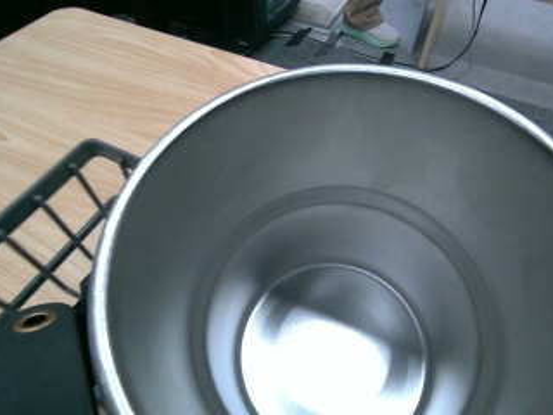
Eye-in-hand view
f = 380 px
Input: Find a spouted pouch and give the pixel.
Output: no spouted pouch in view
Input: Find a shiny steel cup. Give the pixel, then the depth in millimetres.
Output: (368, 286), 110 millimeters
